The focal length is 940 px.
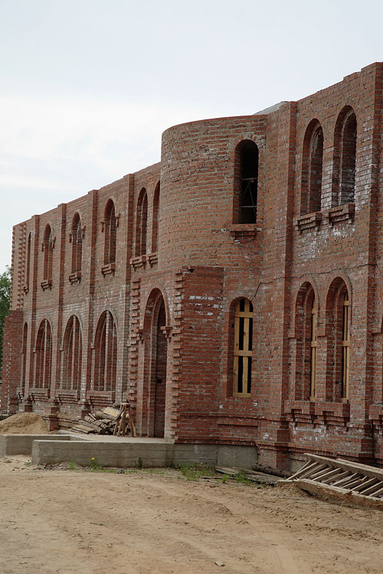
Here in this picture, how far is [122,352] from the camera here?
2523 cm

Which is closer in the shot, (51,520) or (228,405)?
(51,520)

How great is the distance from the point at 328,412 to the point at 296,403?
109 centimetres

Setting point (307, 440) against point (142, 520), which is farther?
point (307, 440)

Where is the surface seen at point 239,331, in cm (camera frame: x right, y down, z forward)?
(99, 91, 1947)

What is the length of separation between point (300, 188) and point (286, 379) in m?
3.72

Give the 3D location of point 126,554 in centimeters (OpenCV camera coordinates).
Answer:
(-73, 302, 1062)

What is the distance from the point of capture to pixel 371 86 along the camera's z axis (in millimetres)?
16203

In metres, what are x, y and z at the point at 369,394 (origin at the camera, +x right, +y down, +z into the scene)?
(3.00, 1.81, 15.83)

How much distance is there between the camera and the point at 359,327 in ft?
52.9

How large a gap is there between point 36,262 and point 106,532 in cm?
2232

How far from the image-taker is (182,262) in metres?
20.0

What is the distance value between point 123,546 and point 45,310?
21.3 metres

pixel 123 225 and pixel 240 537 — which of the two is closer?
pixel 240 537

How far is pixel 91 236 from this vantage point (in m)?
28.3

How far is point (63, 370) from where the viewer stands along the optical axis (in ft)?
97.2

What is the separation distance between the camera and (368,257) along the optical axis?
1595cm

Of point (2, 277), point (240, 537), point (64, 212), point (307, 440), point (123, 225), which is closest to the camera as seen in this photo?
point (240, 537)

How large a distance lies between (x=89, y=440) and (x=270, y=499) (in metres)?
5.55

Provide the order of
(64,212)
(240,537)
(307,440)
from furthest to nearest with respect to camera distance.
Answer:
(64,212)
(307,440)
(240,537)

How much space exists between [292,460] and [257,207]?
515 centimetres

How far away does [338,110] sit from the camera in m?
17.2

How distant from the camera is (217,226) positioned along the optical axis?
64.3 ft
